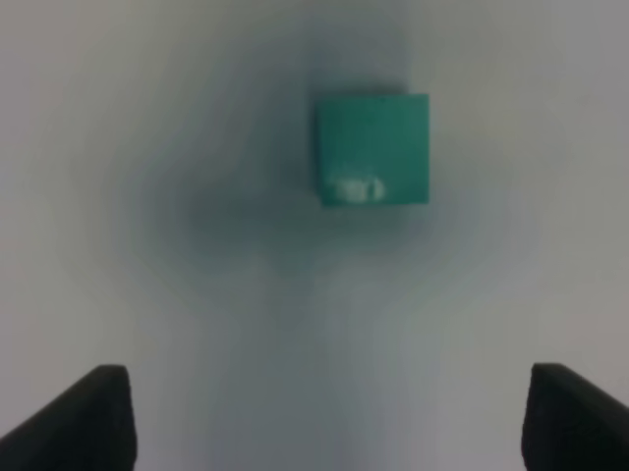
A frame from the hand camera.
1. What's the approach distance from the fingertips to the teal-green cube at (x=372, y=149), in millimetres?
114 millimetres
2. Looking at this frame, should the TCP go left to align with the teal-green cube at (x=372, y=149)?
No
